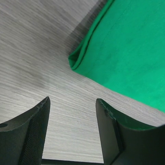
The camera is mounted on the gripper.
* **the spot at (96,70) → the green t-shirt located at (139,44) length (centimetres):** 5.8
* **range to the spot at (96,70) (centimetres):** 16.4
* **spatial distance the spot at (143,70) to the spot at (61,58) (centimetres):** 11.6
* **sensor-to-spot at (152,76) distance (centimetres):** 20.1
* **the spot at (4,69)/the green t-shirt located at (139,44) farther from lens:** green t-shirt located at (139,44)
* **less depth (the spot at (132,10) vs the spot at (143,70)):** spot at (132,10)
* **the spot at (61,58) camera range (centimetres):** 14.2
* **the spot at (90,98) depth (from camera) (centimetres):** 19.2
